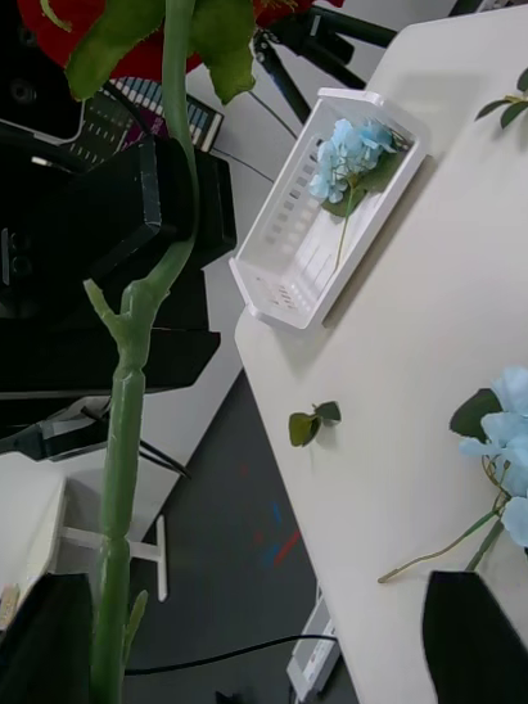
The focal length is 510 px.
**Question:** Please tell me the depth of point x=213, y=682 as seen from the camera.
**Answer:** 214.0 centimetres.

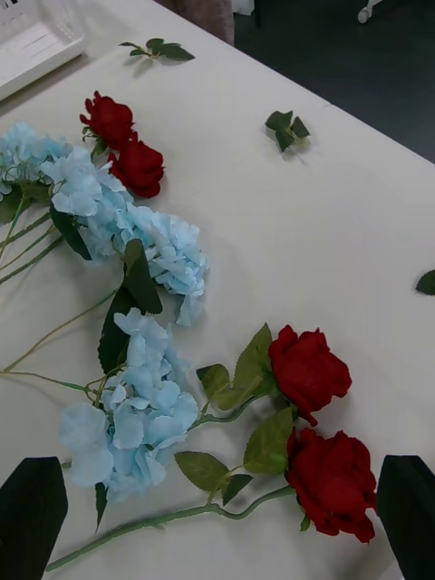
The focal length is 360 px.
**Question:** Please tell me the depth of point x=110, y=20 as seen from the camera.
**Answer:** 82.9 centimetres.

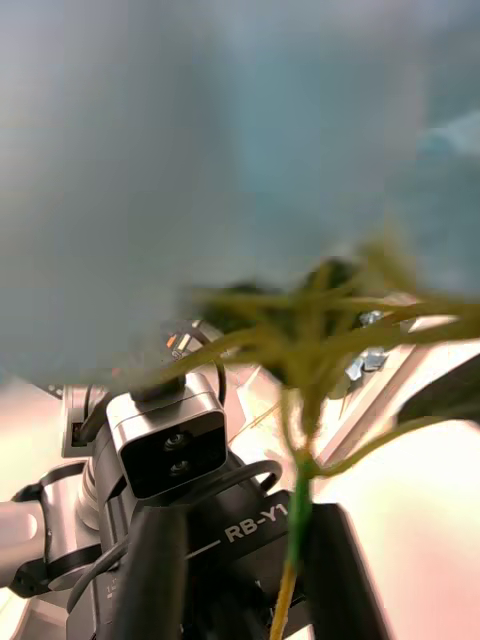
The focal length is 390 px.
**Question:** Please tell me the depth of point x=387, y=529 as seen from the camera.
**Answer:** 51.9 centimetres.

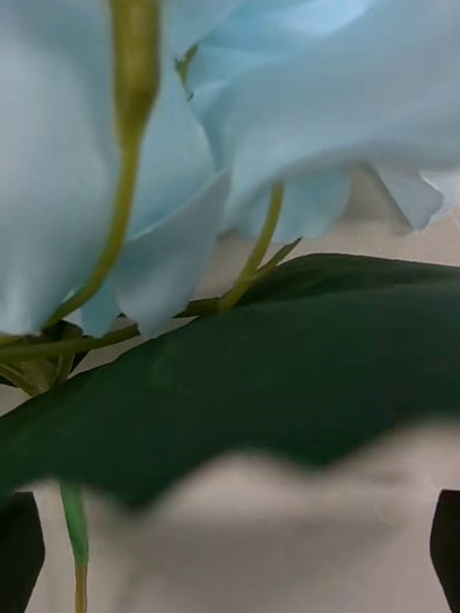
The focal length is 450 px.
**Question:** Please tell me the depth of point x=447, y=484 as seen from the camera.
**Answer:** 11.5 centimetres.

